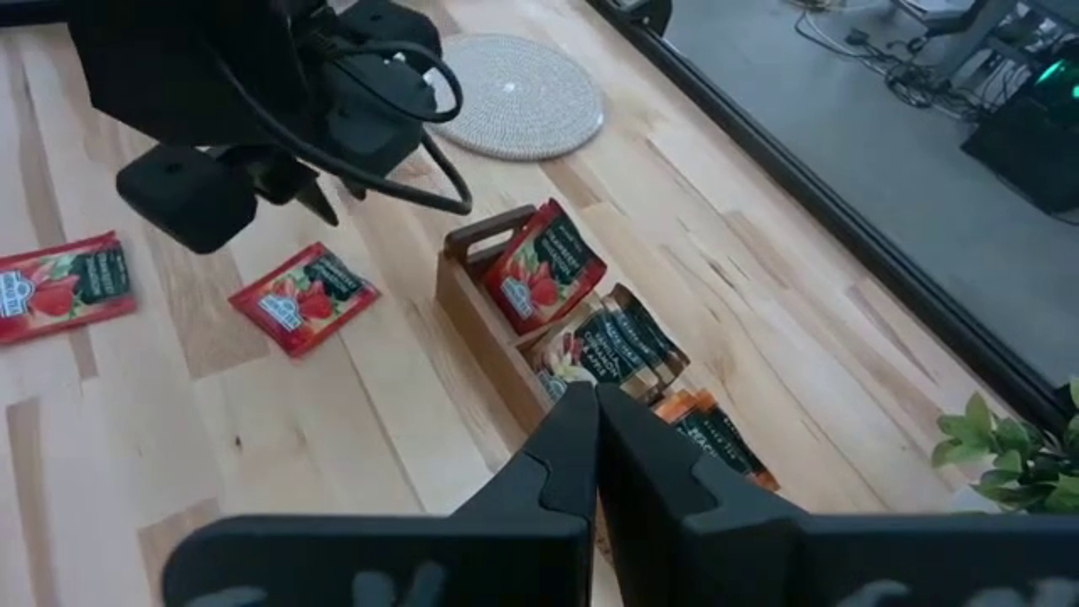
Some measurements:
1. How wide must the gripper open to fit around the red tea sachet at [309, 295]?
7.0 centimeters
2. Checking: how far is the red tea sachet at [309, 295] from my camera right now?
37.4 centimeters
